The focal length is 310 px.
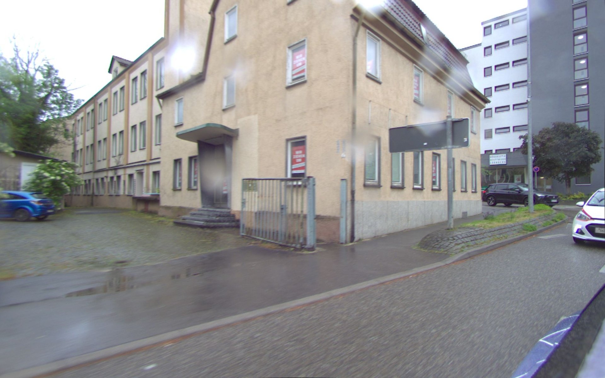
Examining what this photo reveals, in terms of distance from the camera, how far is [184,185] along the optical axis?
1533 cm

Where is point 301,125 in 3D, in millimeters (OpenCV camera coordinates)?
(96, -1833, 9918)

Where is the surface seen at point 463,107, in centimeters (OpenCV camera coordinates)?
(823, -375, 1565)

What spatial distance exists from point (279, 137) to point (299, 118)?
1078 millimetres

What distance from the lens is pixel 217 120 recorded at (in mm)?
13440

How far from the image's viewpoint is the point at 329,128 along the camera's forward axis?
29.8 ft

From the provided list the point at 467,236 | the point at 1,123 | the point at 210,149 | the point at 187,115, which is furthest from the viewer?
the point at 1,123

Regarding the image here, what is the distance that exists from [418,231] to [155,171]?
1779 cm

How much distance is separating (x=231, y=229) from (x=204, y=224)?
3.89ft

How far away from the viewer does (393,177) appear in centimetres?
1040

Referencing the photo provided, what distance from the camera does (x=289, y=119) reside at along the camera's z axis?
1029 centimetres

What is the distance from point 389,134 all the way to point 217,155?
26.7 feet

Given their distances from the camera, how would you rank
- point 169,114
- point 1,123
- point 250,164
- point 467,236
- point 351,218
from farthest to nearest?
point 1,123 → point 169,114 → point 250,164 → point 351,218 → point 467,236

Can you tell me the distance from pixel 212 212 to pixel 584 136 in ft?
97.5

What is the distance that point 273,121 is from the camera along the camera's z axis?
427 inches

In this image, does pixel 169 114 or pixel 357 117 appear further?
pixel 169 114

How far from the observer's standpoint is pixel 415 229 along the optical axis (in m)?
10.9

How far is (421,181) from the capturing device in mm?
12175

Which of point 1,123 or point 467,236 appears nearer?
point 467,236

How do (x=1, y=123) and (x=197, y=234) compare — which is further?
(x=1, y=123)

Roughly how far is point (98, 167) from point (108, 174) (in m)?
3.89

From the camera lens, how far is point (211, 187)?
46.5 feet

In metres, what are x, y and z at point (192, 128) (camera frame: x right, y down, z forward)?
(-4.16, -2.13, 12.26)
